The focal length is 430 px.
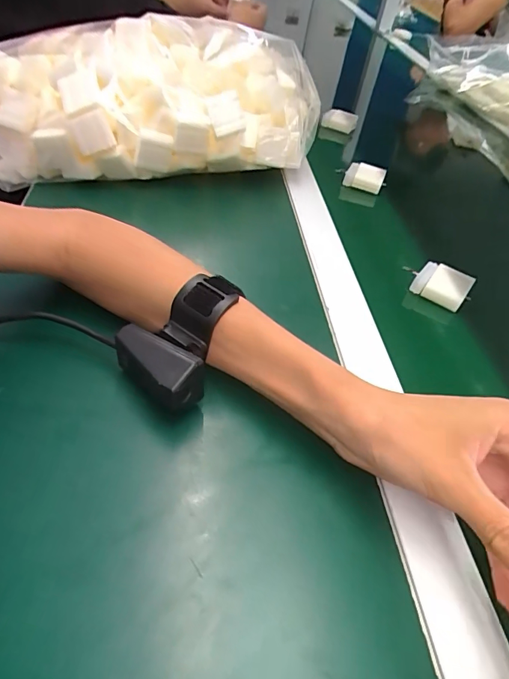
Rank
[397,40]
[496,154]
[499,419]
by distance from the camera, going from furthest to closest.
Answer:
[397,40] → [496,154] → [499,419]

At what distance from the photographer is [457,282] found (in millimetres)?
425

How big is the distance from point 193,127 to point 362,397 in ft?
1.154

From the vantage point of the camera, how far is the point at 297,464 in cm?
27.5

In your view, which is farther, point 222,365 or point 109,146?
point 109,146

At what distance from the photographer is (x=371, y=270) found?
0.741m

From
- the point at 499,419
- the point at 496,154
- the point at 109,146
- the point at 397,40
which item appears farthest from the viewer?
the point at 397,40

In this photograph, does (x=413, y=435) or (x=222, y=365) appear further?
(x=222, y=365)

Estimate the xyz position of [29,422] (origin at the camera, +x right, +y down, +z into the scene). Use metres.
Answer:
(-0.148, 0.055, 0.274)

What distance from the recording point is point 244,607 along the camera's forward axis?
0.216m

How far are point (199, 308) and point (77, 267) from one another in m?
0.103

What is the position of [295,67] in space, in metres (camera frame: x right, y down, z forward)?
(0.047, -0.317, 0.520)

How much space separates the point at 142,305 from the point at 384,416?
18.2cm

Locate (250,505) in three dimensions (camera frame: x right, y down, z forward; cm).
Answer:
(-0.2, 10.2, 25.7)

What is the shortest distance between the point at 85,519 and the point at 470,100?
102.0 centimetres

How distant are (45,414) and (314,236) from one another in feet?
1.145

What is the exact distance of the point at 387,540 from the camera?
0.247 metres

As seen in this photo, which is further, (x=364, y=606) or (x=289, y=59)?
(x=289, y=59)

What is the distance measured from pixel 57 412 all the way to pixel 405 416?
220 mm

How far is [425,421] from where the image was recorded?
228 mm

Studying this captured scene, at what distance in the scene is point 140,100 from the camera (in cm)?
46.3

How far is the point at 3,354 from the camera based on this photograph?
1.018 feet

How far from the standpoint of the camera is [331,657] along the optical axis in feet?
0.671
